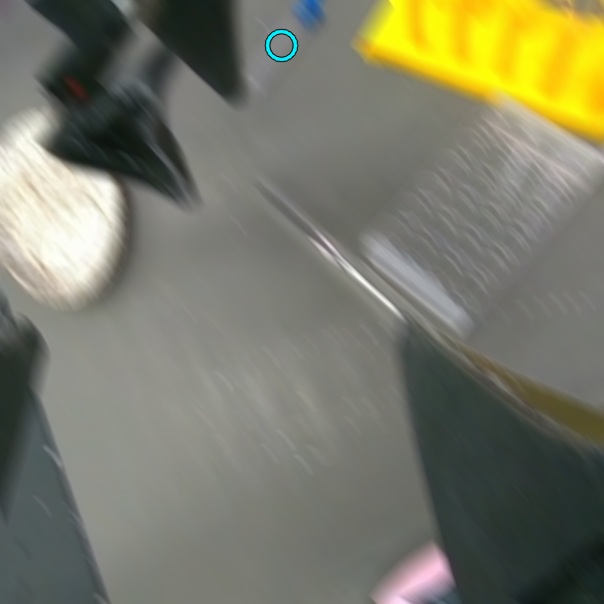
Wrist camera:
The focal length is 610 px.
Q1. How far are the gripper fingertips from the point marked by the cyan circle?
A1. Approximately 377 mm

